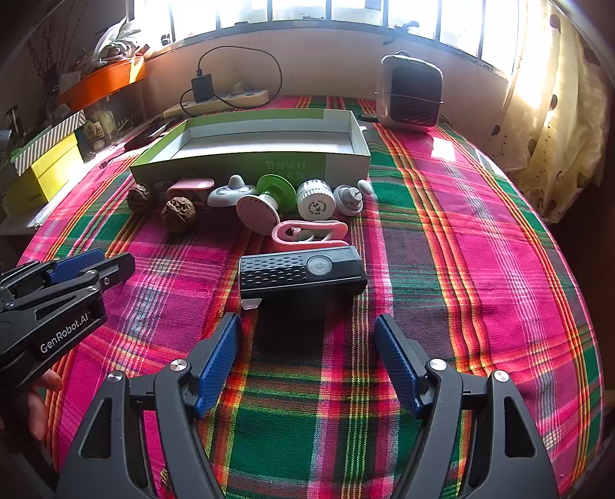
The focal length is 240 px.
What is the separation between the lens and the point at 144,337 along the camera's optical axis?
11.3 cm

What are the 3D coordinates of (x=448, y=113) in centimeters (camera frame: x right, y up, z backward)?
(39.6, 40.2, -47.5)

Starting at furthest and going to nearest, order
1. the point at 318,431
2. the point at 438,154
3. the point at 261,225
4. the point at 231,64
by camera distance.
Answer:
the point at 231,64, the point at 438,154, the point at 261,225, the point at 318,431

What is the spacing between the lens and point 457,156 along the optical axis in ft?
0.94

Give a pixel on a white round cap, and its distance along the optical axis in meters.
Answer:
(314, 201), 0.160 meters

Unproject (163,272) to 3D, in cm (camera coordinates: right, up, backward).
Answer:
(-10.0, -1.1, -14.4)

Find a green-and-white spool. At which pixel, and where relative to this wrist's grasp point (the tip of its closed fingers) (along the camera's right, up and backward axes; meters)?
(261,203), offset (-0.029, 0.070, -0.014)

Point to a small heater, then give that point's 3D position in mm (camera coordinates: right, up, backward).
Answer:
(409, 91), at (161, 258, -274)

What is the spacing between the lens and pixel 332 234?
15.0 cm

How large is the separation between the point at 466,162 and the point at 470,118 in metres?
0.39

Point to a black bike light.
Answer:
[301, 275]

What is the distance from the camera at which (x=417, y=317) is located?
4.89 inches

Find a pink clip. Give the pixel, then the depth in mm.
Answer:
(308, 232), 150 mm

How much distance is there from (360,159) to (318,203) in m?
0.06

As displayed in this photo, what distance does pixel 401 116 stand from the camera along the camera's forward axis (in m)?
0.31

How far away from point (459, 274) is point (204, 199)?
0.671ft

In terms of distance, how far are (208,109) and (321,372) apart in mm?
551

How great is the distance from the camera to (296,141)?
10.72 inches

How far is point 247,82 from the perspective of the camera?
47.4 cm

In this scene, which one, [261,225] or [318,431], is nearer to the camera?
[318,431]

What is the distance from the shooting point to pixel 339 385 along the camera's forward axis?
0.10 m

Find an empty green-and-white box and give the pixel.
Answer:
(250, 163)

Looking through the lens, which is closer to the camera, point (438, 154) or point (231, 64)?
point (438, 154)
